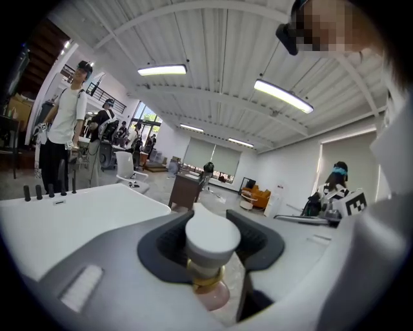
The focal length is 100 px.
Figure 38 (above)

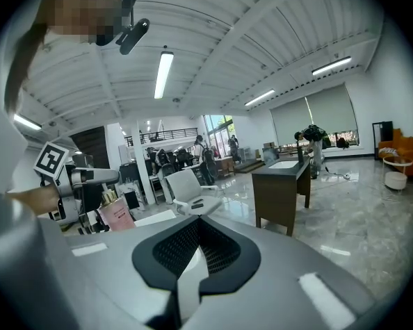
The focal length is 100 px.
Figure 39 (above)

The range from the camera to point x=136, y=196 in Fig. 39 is 7 feet.
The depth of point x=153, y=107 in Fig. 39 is 9 feet.
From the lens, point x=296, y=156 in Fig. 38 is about 8 feet away.
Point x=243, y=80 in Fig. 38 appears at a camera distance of 5 feet.
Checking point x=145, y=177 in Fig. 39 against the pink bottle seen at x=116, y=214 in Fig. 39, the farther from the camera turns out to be point x=145, y=177 in Fig. 39.
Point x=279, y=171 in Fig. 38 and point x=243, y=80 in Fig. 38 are 11 feet apart.
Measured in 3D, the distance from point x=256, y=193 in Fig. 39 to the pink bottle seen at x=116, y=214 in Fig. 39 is 4 feet.
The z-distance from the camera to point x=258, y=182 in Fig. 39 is 3 feet.
